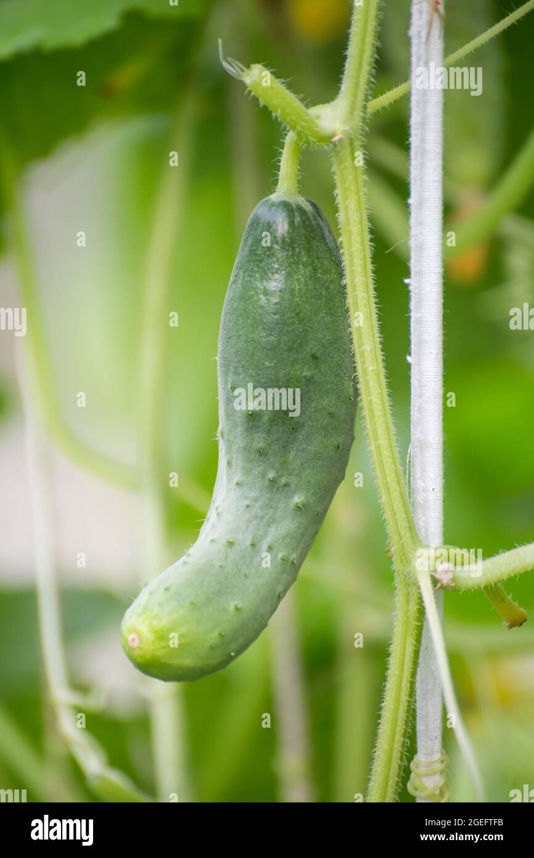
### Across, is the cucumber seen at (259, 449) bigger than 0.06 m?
no

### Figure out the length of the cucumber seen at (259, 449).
It measures roughly 0.115 m.

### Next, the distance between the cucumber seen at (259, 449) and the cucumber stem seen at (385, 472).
I'd say 0.032 m.

